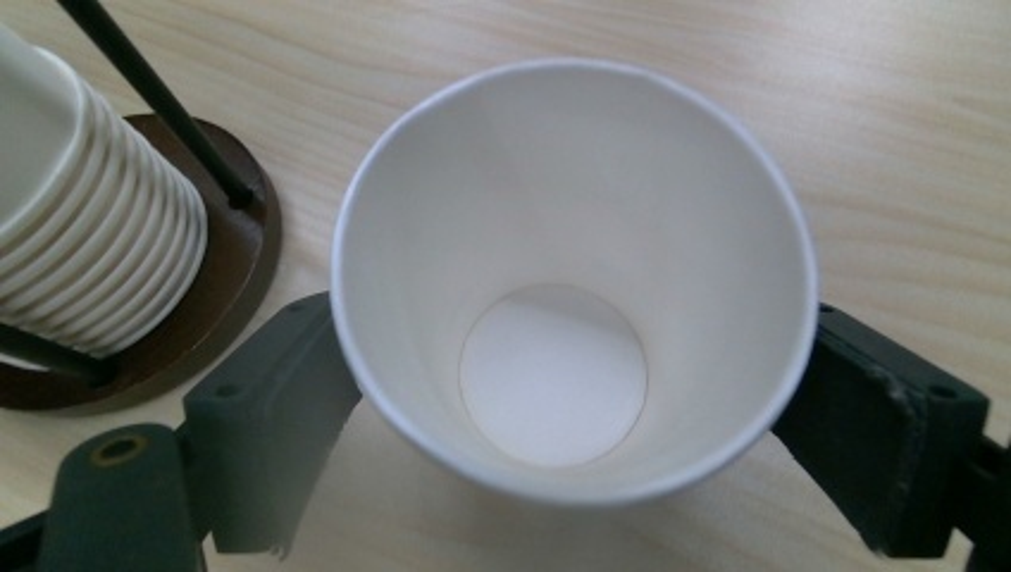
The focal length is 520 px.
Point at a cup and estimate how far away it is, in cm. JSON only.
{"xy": [561, 358], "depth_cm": 15.1}
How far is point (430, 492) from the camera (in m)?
0.139
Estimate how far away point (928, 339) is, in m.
0.148
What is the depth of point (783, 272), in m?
0.073
